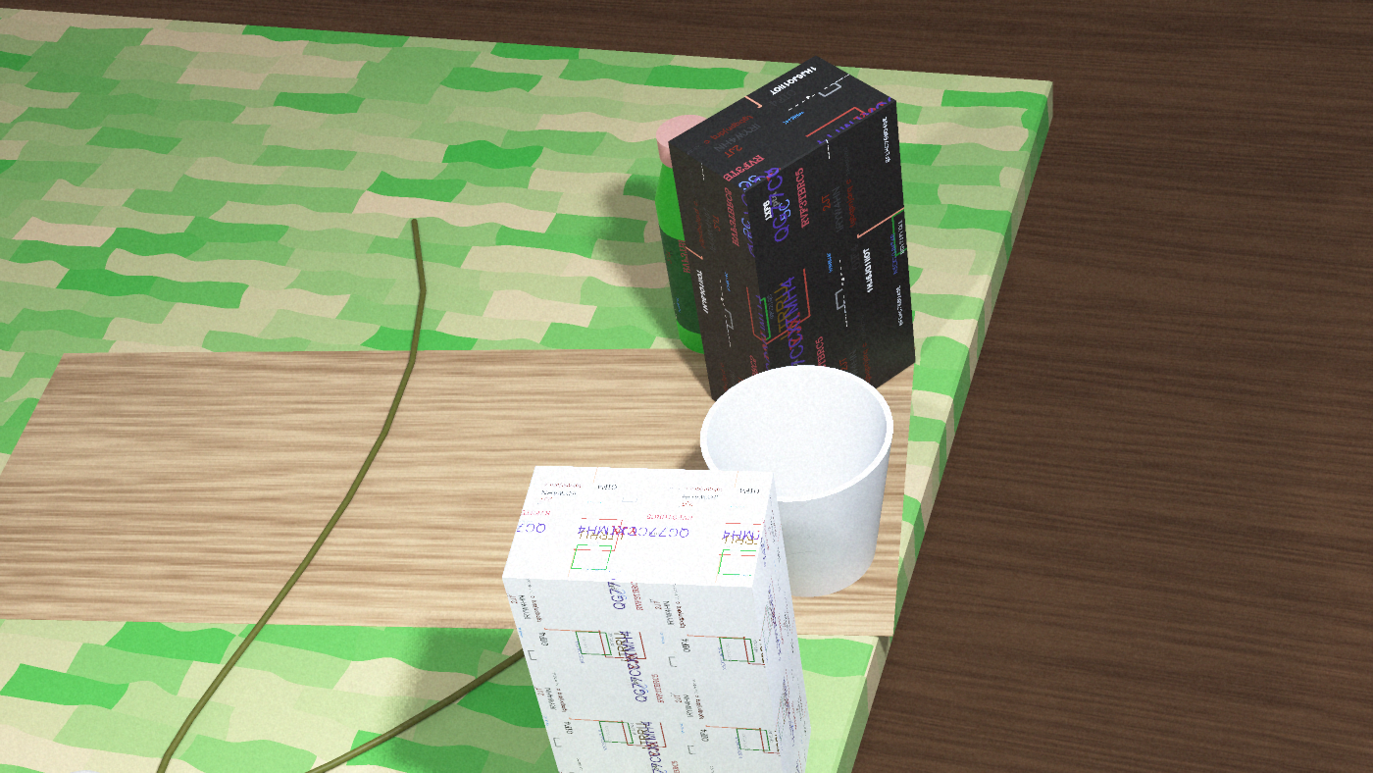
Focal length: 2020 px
Euclidean distance the cup seen at column 807, row 457 to the box seen at column 797, row 230:
0.116 meters
the box seen at column 797, row 230 width, estimated:
0.112 meters
the box seen at column 797, row 230 distance from lens:
0.974 meters
